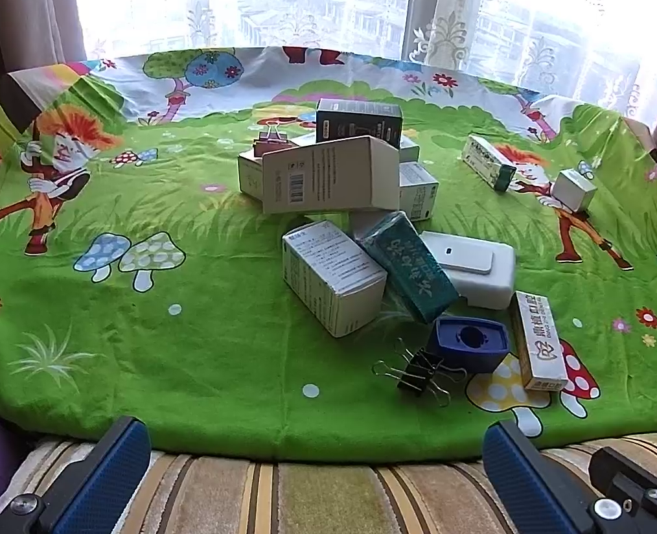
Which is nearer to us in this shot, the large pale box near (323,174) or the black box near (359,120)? It looks like the large pale box is nearer.
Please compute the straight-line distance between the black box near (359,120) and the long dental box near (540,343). approx 10.1 inches
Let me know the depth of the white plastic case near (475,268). The white plastic case near (475,268) sits about 11.2 inches away.
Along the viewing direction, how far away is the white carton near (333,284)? Looks like 9.5 inches.
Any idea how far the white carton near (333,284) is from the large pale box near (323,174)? I'd say 3.5 inches.
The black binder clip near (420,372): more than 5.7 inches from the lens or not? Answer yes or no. yes
